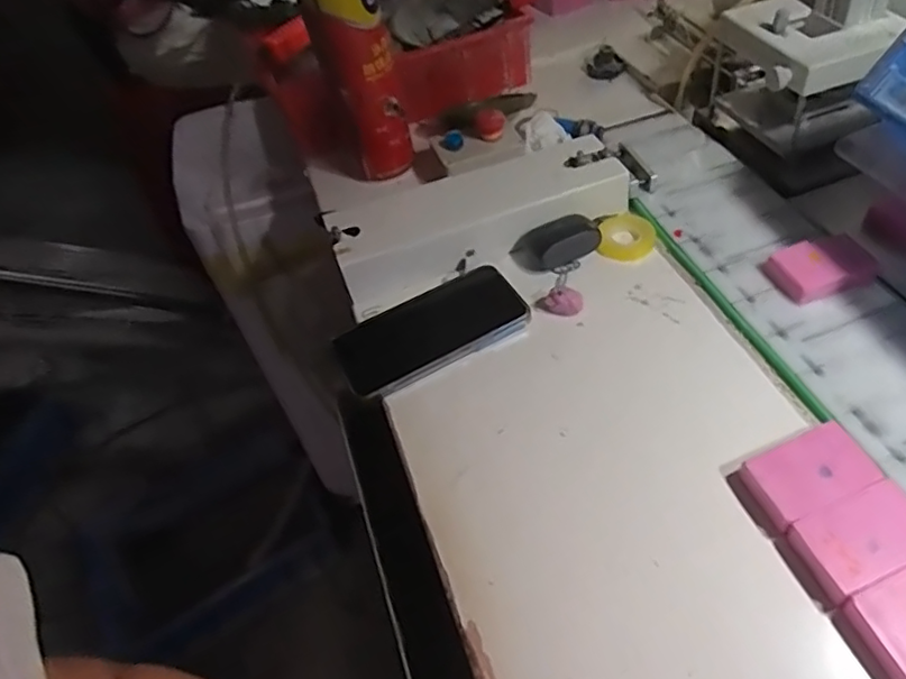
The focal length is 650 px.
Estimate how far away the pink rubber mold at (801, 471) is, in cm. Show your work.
Edges: (755, 504), (859, 445)
True size across the line of sight ≈ 7.2 cm
Apparent size = √((859 - 755)² + (504 - 445)²) = 120 px
Distance from the camera = focal length · true size / apparent size = 650 · 7.2 / 120 = 39.0 cm
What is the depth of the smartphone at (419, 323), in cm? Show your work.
Edges: (343, 373), (515, 289)
True size across the line of sight ≈ 14.8 cm
Apparent size = √((515 - 343)² + (373 - 289)²) = 191 px
Distance from the camera = focal length · true size / apparent size = 650 · 14.8 / 191 = 50.4 cm
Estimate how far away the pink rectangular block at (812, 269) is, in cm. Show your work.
Edges: (771, 282), (868, 252)
True size across the line of sight ≈ 7.8 cm
Apparent size = √((868 - 771)² + (282 - 252)²) = 102 px
Distance from the camera = focal length · true size / apparent size = 650 · 7.8 / 102 = 49.7 cm
